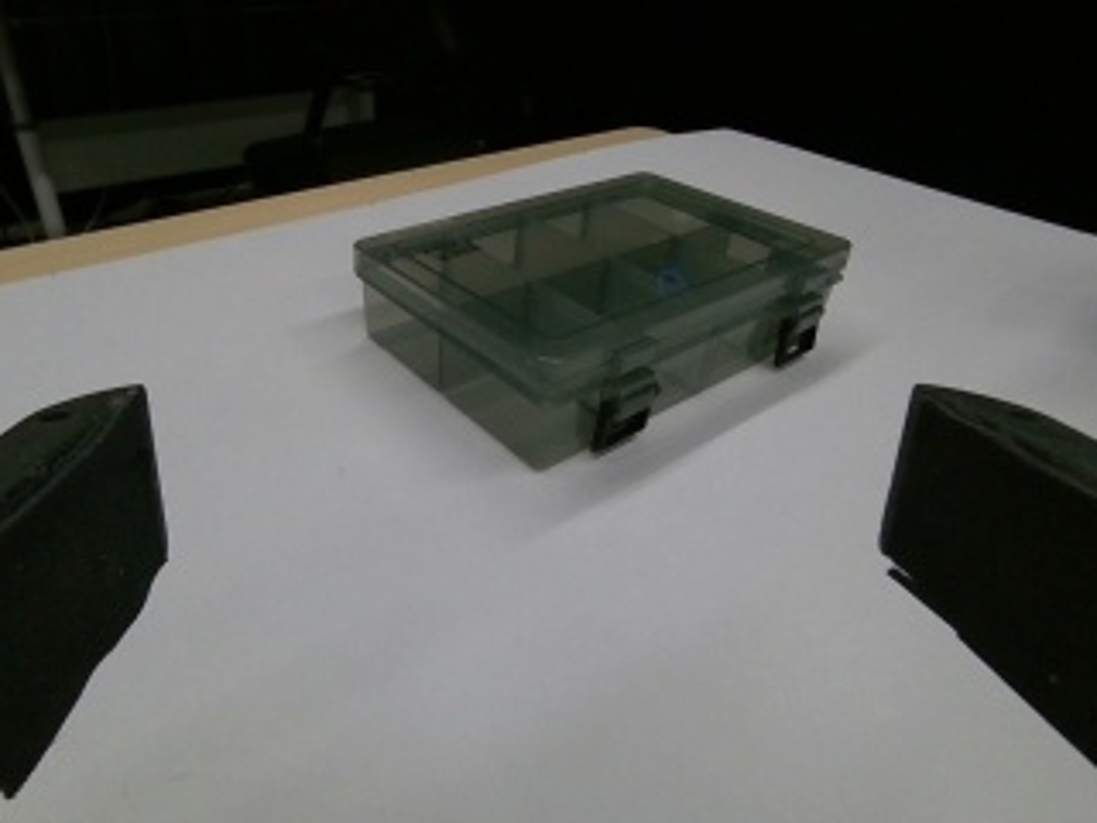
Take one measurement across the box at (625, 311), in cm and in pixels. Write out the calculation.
True size ~ 20.7 cm
Edges: (407, 364), (844, 259)
Size in the image = sqrt((844 - 407)**2 + (364 - 259)**2) = 449 px
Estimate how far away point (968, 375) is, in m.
0.36
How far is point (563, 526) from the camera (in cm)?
26.1
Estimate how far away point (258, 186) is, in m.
1.28
